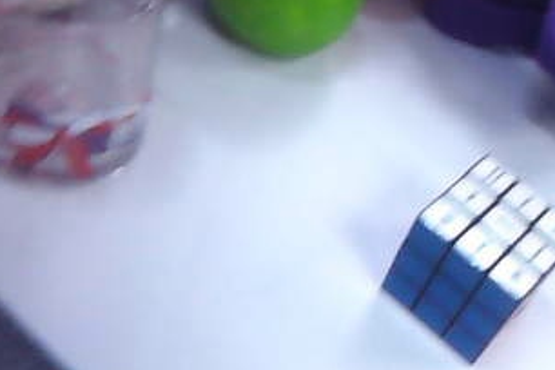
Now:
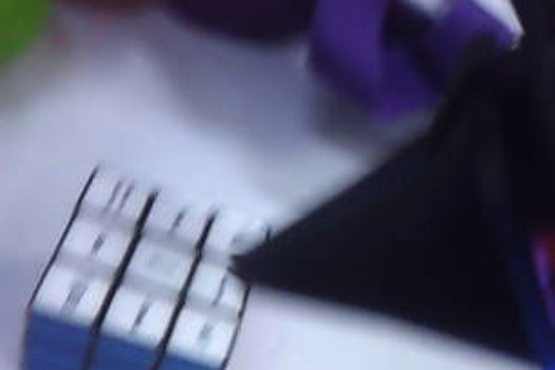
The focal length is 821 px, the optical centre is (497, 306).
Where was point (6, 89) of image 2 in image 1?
[321, 67]
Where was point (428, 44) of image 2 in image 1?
out of view
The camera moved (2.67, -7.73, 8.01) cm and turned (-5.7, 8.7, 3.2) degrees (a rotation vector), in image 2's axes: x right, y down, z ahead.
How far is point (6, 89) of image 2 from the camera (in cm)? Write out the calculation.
Match in image 1: (321, 67)
Lens distortion: small
Without the rotation = (321, 67) rotated by (5.7, -8.7, -3.2) degrees = (159, -24)
Parallax in x = 159 - 6 = 153 px
Pixels from centre = 159 - 497 = -338 px
Depth = (focal length * move right - pixels from centre * move ahead) / parallax = (821 * 2.67 - (-338) * 8.01) / 153 = (2192.07 - (-2707.38)) / 153 = 4899.45 / 153 = 32.0 cm
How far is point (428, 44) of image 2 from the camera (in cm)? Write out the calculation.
Match in image 1: out of view, so can't triangulate
Estimated depth ≈ 37.8 cm
